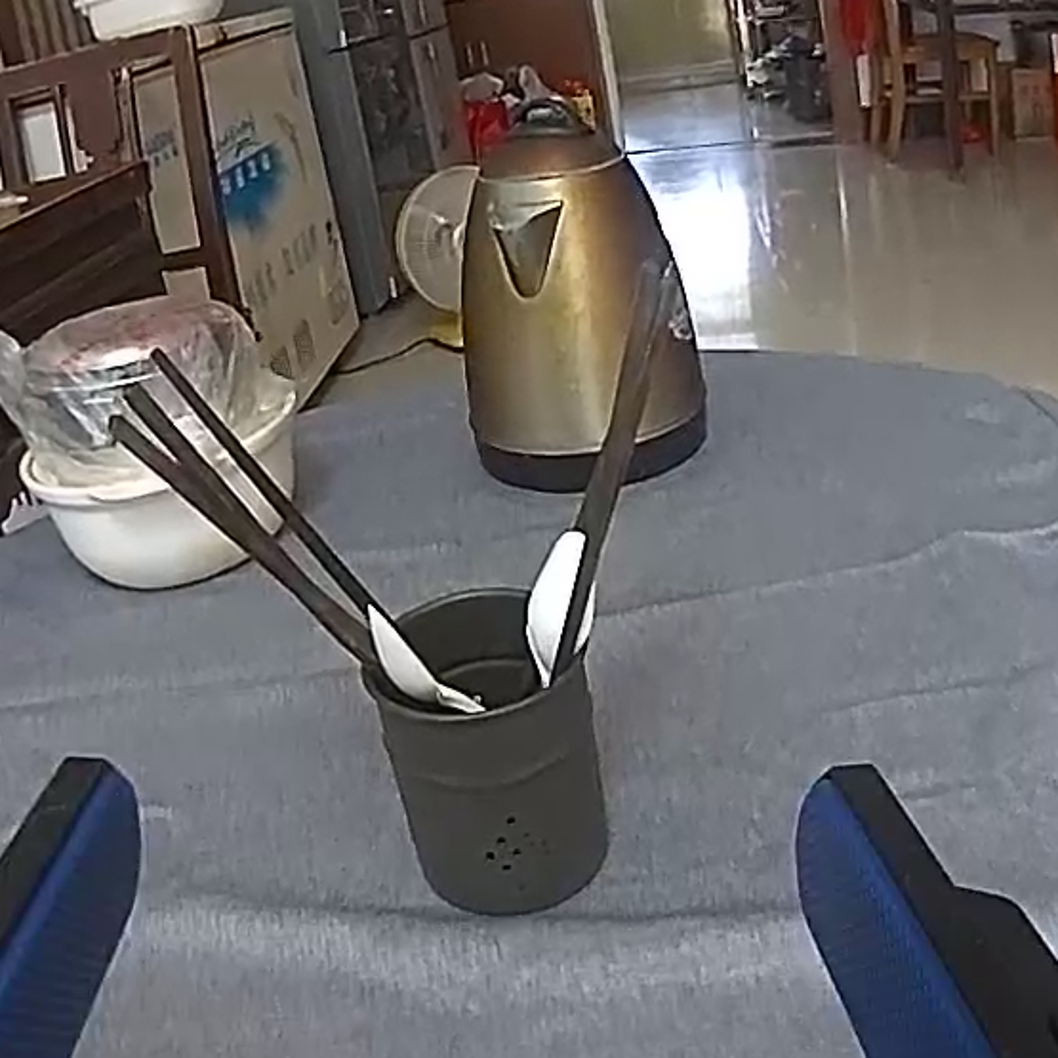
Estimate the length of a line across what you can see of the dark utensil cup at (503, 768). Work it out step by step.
Actual size ≈ 12.2 cm
Edges: (453, 597), (545, 908)
Apparent size = sqrt((545 - 453)^2 + (908 - 597)^2) = 324 px
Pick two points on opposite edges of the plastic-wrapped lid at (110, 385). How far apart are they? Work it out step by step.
Actual size ≈ 16.3 cm
Edges: (2, 407), (262, 356)
Apparent size = sqrt((262 - 2)^2 + (407 - 356)^2) = 265 px
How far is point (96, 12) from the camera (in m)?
2.338
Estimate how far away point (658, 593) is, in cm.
60.3
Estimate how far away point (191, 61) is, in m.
1.731
